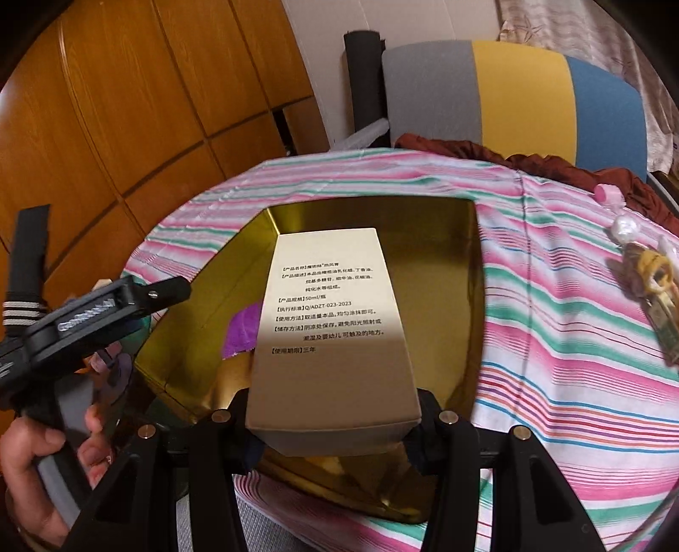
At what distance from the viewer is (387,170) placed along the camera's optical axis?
1.431ft

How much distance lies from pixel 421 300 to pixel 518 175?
337 millimetres

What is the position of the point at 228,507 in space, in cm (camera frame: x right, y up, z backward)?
(-2.4, -4.8, -4.1)

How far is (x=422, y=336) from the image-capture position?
206 millimetres

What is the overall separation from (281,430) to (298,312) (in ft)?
0.14

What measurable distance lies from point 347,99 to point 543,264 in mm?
1371

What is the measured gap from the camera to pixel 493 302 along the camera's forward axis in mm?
195

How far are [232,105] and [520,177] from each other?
1020 mm

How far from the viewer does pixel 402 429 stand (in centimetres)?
7.4

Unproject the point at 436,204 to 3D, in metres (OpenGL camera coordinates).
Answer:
(0.109, 0.097, -0.248)

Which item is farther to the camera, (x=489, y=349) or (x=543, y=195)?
(x=543, y=195)

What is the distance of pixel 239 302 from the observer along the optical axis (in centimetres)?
29.7

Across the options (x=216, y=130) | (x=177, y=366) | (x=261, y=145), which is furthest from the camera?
(x=261, y=145)

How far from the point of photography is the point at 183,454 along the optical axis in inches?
2.41

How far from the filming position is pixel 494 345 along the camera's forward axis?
0.17 metres

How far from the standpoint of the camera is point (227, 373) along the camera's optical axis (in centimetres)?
22.8

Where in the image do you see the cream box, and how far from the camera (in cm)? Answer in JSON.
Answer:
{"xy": [331, 322], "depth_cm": 9.3}

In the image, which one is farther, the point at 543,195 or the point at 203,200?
the point at 203,200
